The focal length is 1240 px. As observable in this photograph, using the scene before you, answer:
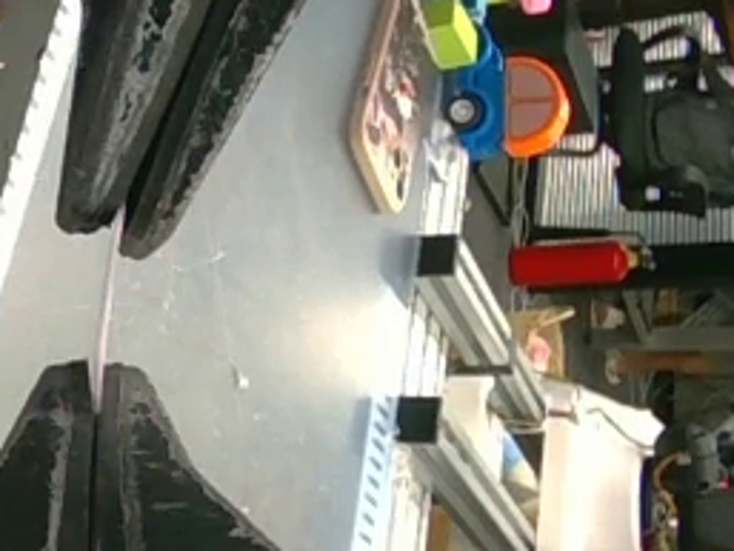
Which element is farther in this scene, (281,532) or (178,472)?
(281,532)

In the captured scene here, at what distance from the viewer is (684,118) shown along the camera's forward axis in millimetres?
3830

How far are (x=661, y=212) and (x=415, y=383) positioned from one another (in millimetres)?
3375

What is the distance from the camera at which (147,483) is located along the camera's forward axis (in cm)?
9.8

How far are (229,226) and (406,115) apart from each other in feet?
0.83

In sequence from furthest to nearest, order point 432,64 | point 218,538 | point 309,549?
point 432,64 > point 309,549 > point 218,538

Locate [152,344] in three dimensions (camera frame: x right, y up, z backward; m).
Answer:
(-0.087, -0.028, -0.493)

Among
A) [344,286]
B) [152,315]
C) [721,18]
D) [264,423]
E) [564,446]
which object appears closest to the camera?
[152,315]

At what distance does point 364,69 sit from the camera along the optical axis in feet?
2.41

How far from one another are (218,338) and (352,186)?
193 mm

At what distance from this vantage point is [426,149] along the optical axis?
0.84 m

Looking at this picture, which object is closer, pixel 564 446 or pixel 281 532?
pixel 281 532

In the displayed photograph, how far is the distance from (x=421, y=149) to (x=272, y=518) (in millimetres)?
309

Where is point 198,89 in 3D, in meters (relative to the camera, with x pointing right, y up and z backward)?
(-0.018, 0.020, -0.132)

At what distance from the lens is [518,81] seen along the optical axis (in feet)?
2.96

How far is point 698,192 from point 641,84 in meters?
0.39

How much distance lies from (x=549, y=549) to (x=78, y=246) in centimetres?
59.1

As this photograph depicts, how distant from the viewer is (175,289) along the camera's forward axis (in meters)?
0.51

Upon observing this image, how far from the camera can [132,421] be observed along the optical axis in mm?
114

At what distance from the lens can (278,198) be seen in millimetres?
615

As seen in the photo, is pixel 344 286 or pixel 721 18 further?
pixel 721 18

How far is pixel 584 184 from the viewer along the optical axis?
13.402ft

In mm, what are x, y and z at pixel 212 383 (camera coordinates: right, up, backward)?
(-68, -47, -539)
